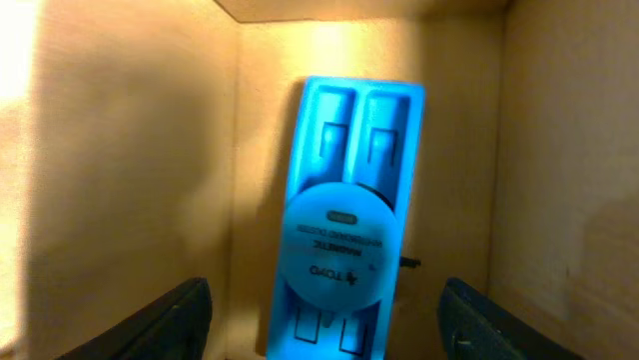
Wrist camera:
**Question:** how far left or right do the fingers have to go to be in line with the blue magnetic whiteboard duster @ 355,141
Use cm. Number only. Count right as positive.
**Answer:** 1.5

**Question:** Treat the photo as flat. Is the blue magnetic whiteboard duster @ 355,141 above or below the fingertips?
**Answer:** above

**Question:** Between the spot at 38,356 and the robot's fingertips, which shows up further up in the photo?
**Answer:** the robot's fingertips

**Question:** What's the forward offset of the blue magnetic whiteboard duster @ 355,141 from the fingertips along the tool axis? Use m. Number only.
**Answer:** 0.060

